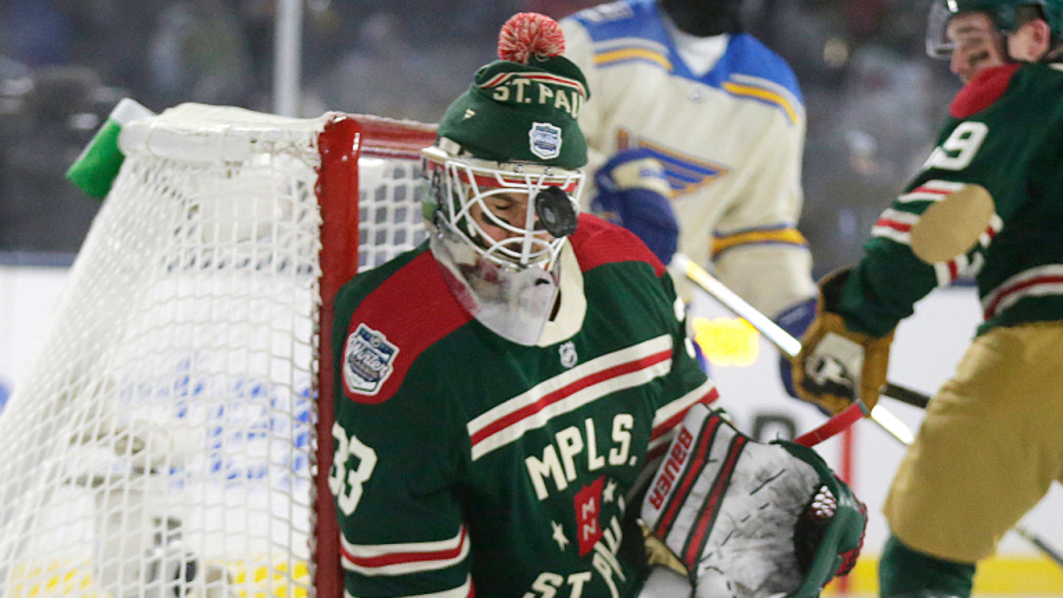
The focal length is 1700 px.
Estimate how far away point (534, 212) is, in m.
2.545
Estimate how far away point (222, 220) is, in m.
2.882
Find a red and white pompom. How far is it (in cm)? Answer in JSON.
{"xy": [530, 38], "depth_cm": 259.1}
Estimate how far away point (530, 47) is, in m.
2.590
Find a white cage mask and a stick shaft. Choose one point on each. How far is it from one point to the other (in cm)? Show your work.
White cage mask: at (500, 242), depth ≈ 254.4 cm
Stick shaft: at (796, 348), depth ≈ 344.7 cm
Gap across the image ≈ 61.3 cm
Depth gap = 344.7 − 254.4 = 90.3 cm
Distance = √(gap across the image² + depth gap²) = √(61.3² + 90.3²) = 109.1 cm
